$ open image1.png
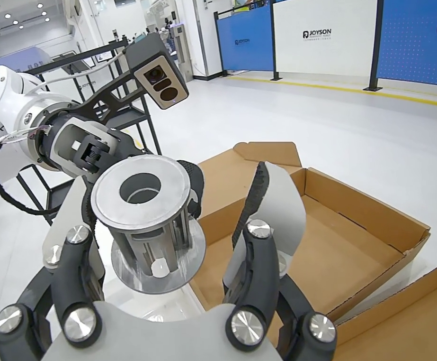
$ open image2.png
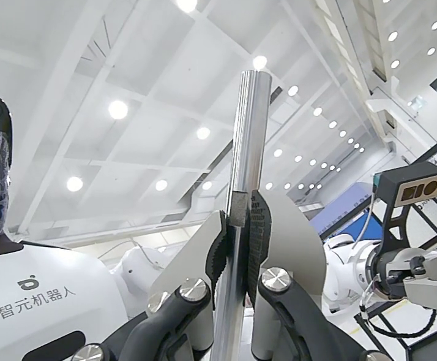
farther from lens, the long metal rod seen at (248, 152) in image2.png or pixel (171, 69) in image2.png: pixel (171, 69) in image2.png
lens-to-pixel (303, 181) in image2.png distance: 6.45 metres
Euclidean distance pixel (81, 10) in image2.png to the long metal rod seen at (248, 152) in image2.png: 3.37 metres
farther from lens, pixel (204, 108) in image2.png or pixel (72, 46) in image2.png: pixel (204, 108) in image2.png
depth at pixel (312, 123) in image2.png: 6.29 metres
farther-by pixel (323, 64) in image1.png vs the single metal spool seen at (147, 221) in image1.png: 2.91 metres
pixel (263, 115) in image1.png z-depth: 2.55 metres
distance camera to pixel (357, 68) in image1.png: 2.73 metres
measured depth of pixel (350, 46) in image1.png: 2.66 metres
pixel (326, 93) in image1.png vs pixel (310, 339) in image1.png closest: pixel (310, 339) in image1.png
